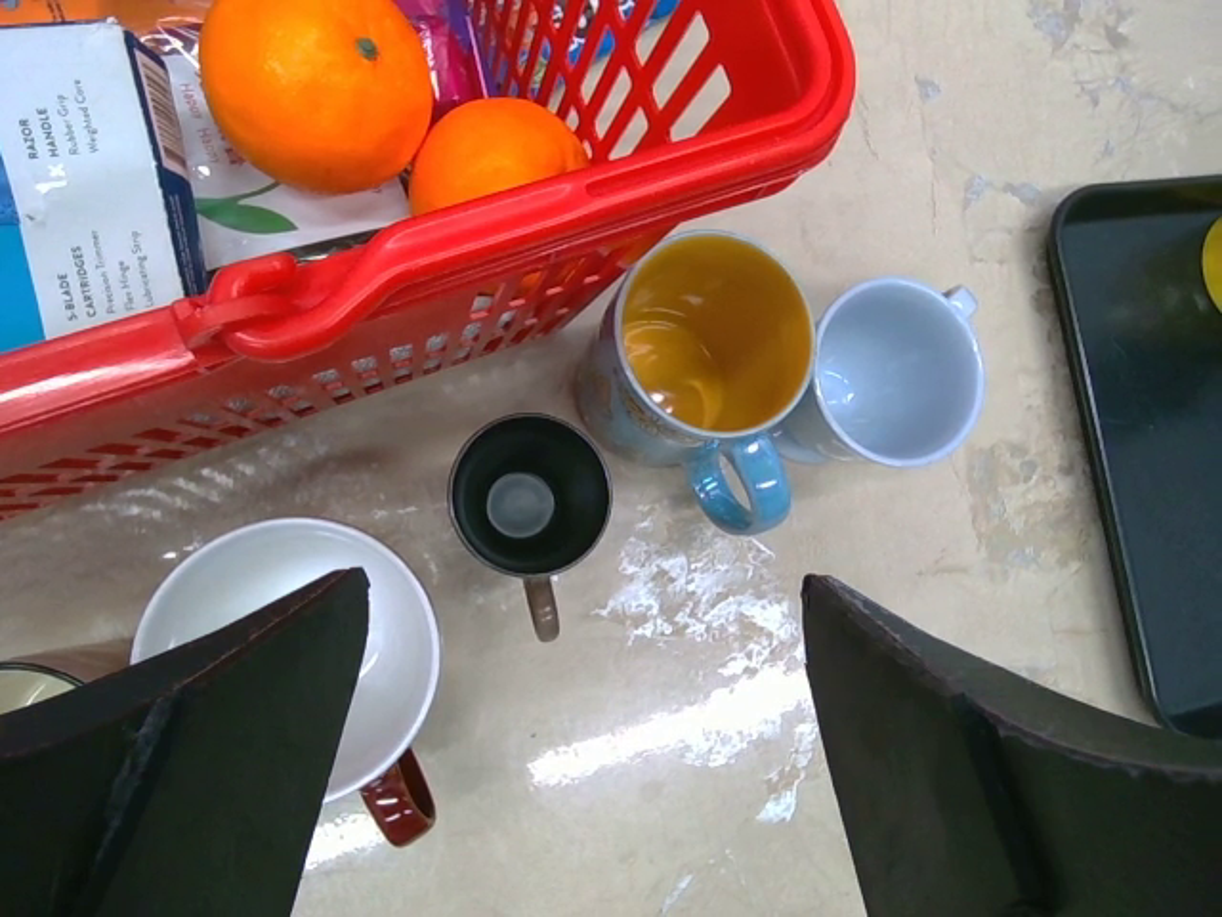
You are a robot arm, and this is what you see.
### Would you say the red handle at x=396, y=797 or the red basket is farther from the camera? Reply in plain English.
The more distant is the red handle.

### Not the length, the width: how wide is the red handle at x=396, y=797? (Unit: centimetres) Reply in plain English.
Around 2.4 centimetres, I'd say.

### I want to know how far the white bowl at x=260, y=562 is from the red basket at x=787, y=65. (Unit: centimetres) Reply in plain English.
Roughly 26.9 centimetres in a straight line.

